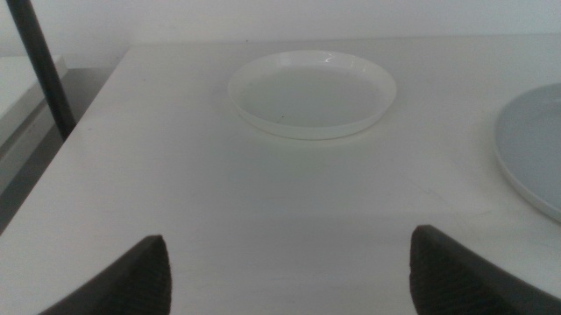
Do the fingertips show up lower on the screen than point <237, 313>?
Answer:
No.
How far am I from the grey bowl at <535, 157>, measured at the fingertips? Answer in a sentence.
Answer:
The gap from the gripper tips to the grey bowl at <535, 157> is around 0.324 m.
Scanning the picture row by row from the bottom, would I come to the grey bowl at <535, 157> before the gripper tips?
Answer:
No.
